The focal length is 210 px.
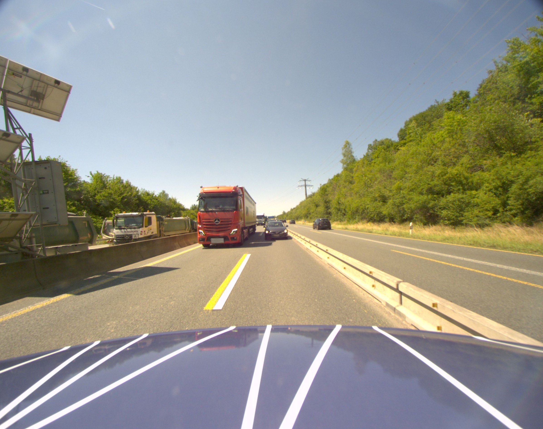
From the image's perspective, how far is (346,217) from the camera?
34.3 meters

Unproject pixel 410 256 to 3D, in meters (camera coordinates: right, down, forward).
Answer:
(5.61, 1.69, 8.32)

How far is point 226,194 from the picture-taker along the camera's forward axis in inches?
473

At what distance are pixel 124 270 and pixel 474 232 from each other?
18.6 metres

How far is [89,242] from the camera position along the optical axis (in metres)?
10.6

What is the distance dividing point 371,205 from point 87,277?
26254 mm

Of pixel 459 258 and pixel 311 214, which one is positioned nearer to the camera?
pixel 459 258

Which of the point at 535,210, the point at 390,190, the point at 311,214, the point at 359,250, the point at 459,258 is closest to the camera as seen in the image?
the point at 459,258

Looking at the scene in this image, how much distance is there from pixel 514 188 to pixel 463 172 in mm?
4116

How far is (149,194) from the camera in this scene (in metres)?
58.5

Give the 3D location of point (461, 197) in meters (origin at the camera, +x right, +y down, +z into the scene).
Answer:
(12.84, -1.13, 14.11)

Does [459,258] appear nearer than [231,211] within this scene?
Yes

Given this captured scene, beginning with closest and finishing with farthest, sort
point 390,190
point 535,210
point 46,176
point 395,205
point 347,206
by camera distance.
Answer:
1. point 46,176
2. point 535,210
3. point 395,205
4. point 390,190
5. point 347,206

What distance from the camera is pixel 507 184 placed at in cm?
1176

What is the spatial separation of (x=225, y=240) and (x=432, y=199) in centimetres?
1569

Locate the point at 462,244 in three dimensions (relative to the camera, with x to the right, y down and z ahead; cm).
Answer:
(964, 156, 1046)

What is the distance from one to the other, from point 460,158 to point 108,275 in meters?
24.1

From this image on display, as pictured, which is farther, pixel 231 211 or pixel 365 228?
pixel 365 228

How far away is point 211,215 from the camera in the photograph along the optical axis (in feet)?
38.5

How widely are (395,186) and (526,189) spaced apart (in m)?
11.6

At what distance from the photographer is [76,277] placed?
5974 mm

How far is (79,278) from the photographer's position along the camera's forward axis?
19.8ft

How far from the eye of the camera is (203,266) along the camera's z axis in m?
7.69
